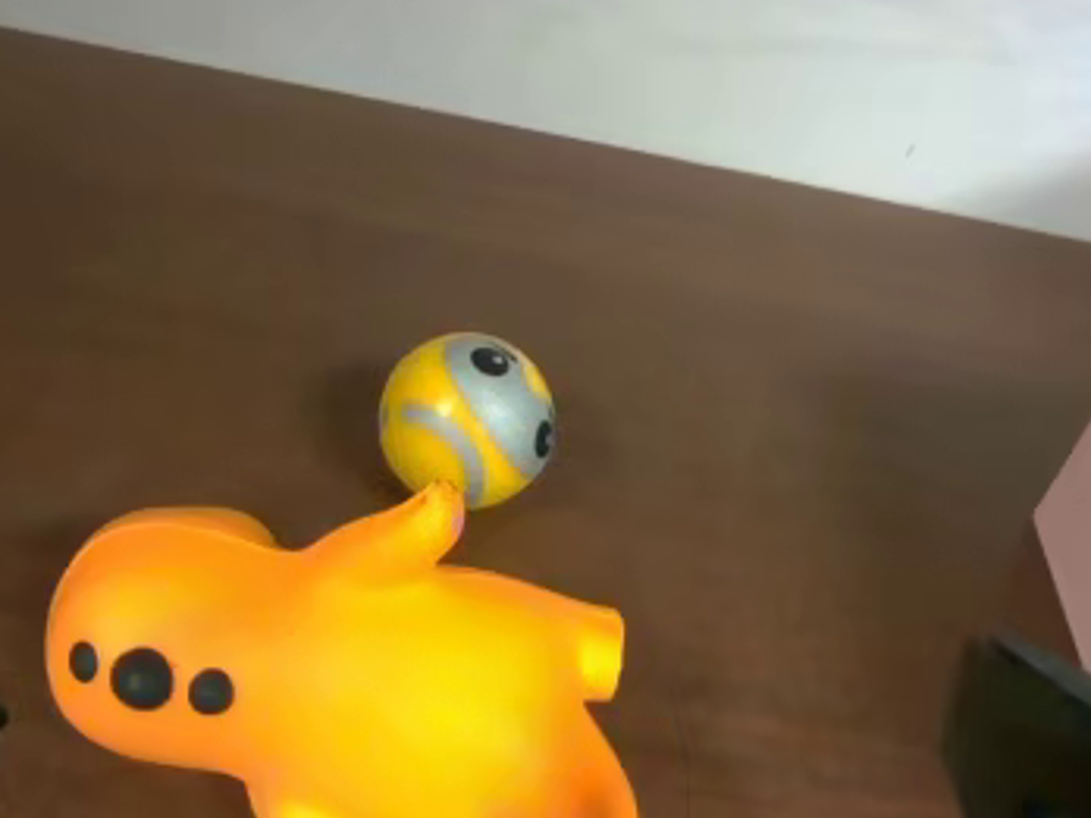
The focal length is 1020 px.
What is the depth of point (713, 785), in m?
0.27
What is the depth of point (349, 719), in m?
0.21
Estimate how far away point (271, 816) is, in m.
0.22
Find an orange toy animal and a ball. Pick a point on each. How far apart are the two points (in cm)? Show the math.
Orange toy animal: pixel (340, 672), depth ≈ 21.4 cm
Ball: pixel (465, 402), depth ≈ 30.6 cm
Gap in the image plane ≈ 5.7 cm
Depth gap = 30.6 - 21.4 = 9.2 cm
Distance = sqrt(gap in the image plane^2 + depth gap^2) = sqrt(5.7^2 + 9.2^2) = 10.8 cm
